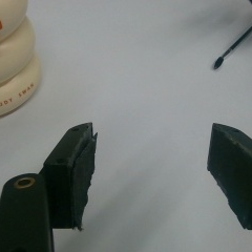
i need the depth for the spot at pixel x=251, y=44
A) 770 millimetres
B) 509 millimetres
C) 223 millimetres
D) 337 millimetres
D) 337 millimetres
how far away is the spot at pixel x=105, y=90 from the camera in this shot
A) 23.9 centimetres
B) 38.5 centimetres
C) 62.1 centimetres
A) 23.9 centimetres
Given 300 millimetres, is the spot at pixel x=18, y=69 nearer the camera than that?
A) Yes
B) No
A) Yes
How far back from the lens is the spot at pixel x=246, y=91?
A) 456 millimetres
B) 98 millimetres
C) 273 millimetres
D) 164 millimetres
C) 273 millimetres
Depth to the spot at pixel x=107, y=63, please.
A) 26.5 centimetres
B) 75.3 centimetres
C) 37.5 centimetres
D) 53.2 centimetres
A) 26.5 centimetres
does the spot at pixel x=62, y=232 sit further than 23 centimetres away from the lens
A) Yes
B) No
B) No
